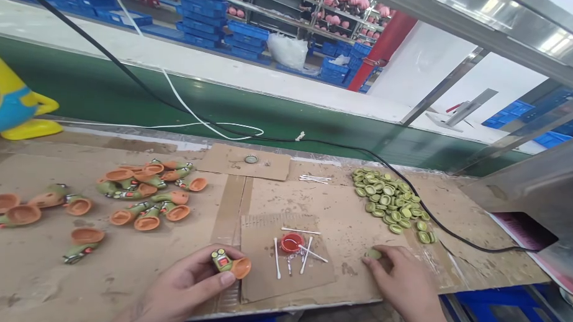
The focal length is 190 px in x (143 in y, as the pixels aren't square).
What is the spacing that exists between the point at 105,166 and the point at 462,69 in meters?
1.186

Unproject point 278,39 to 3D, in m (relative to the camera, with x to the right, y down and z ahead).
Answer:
(-0.094, -2.292, 2.860)

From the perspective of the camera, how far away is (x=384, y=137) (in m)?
0.962

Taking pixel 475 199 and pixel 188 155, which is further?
pixel 475 199

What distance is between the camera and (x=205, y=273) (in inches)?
10.21

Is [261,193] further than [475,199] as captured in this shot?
No

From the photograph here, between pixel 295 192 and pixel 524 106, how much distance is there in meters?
2.417

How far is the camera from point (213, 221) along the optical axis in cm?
35.9

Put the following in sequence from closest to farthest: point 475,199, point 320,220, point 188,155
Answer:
point 320,220 → point 188,155 → point 475,199

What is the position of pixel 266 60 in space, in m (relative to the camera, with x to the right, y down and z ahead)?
(-0.281, -2.040, 3.079)

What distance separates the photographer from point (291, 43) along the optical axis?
296.8 cm

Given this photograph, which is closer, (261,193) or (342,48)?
(261,193)

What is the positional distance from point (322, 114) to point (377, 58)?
1301mm

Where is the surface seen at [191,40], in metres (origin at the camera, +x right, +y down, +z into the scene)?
(-1.272, -2.171, 2.885)

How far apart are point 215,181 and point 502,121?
2.557 metres

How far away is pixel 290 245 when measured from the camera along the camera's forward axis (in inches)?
13.81

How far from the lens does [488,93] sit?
0.944 metres

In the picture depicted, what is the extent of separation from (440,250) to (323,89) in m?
1.041

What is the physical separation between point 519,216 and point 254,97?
1.095 m

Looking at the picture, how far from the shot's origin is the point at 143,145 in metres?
0.470

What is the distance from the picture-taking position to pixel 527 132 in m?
0.473

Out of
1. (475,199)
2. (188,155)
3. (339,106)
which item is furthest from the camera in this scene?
(339,106)

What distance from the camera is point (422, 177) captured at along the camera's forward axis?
60.8 cm
